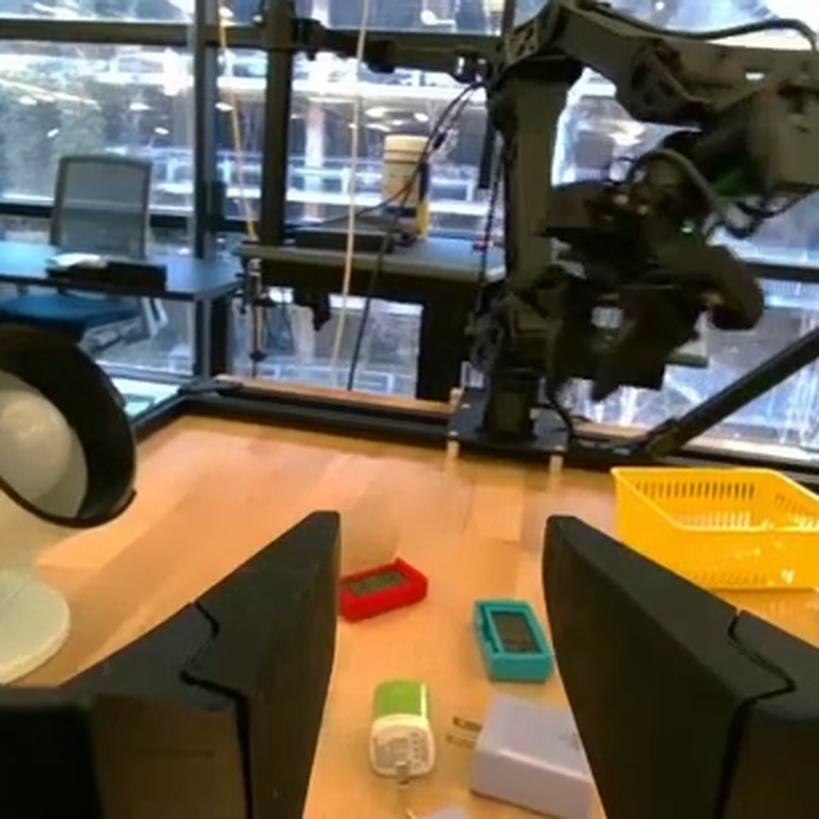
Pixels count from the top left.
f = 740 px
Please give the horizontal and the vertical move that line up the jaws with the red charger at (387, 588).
0.0 inches left / 8.6 inches down.
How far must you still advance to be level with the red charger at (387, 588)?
12.8 inches.
